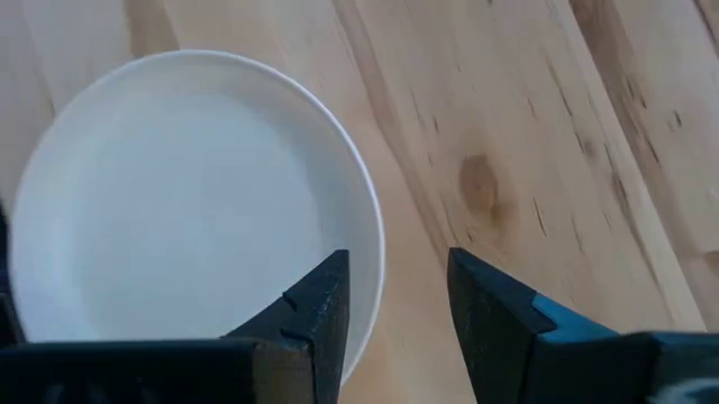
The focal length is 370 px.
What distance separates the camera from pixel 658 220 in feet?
0.509

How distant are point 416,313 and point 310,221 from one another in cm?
6.7

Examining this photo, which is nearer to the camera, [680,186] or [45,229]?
[680,186]

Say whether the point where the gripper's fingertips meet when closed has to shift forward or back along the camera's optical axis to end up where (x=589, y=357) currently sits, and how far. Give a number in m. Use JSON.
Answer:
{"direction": "back", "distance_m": 0.061}

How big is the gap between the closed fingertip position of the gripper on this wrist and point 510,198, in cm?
8.1

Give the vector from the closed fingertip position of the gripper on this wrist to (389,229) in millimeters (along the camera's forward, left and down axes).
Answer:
(64, -1, -6)

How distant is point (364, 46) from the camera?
0.175 m

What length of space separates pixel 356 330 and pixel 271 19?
159 mm

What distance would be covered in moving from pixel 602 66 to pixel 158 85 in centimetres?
20.9

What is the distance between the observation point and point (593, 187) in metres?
0.159

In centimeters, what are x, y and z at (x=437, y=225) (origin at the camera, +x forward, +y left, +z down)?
(16.9, -3.3, 1.1)

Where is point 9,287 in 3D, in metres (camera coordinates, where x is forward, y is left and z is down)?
(0.193, 0.191, 0.046)

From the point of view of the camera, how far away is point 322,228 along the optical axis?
0.580 feet

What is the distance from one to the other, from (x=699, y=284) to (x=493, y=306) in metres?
0.140

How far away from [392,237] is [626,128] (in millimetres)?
113

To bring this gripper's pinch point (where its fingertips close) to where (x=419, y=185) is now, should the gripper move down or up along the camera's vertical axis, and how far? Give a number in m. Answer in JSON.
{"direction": "up", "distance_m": 0.026}

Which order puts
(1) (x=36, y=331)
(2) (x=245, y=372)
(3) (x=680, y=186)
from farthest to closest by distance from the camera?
(1) (x=36, y=331), (3) (x=680, y=186), (2) (x=245, y=372)

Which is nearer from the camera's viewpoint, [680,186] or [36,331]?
[680,186]

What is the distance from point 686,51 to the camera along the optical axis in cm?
15.4

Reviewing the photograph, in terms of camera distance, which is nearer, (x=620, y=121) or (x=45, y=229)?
(x=620, y=121)

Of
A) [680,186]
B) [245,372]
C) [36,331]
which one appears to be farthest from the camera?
[36,331]

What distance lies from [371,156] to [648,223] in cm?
12.5

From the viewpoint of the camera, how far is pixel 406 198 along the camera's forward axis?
172 millimetres

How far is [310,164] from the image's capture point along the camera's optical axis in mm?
178

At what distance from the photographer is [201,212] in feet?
0.613

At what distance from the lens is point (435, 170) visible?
0.170m

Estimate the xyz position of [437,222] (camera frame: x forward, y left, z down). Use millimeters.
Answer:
(169, -33, 10)
